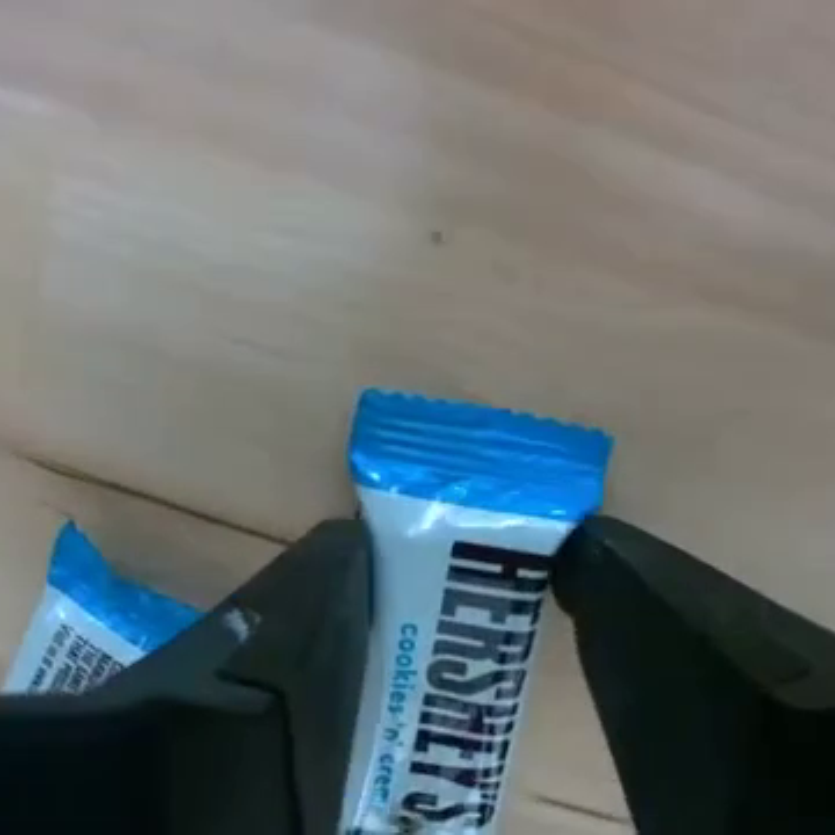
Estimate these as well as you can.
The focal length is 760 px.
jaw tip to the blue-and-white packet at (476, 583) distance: 1 centimetre
